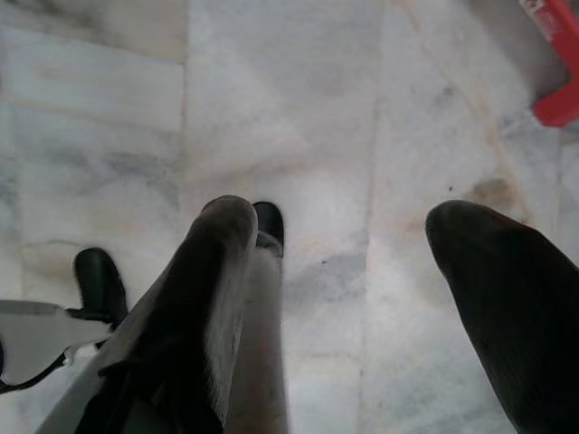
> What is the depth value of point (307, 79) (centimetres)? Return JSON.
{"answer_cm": 61.9}
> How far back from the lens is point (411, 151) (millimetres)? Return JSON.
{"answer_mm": 624}
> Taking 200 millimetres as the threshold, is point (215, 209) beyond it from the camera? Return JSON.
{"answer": false}
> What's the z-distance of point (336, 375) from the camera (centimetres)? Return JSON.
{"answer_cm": 64.7}
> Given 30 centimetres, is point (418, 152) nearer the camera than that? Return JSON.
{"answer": false}
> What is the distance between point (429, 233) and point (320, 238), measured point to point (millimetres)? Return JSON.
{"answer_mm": 532}
